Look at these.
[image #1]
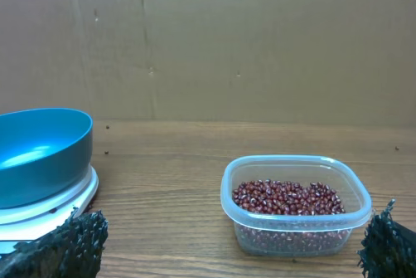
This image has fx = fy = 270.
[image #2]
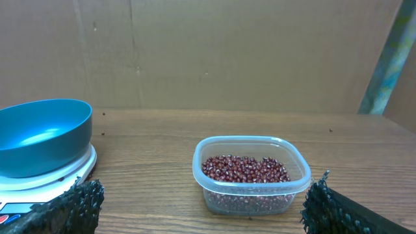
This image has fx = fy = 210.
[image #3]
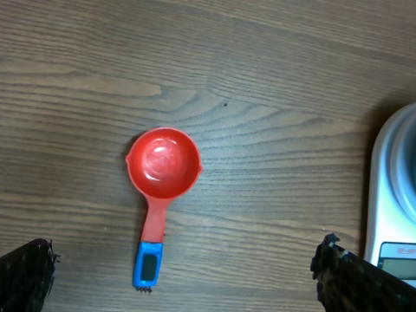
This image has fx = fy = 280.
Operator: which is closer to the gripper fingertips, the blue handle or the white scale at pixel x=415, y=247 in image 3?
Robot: blue handle
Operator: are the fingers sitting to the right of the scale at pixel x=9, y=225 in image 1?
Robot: Yep.
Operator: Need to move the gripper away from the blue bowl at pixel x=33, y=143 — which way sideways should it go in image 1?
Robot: right
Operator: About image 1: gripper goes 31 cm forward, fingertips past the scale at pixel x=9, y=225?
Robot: Yep.
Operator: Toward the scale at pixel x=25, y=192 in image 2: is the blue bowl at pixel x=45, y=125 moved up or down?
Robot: down
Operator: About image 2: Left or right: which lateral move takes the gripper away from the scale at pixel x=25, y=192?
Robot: right
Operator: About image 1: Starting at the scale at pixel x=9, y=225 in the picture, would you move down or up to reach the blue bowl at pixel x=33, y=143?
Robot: up
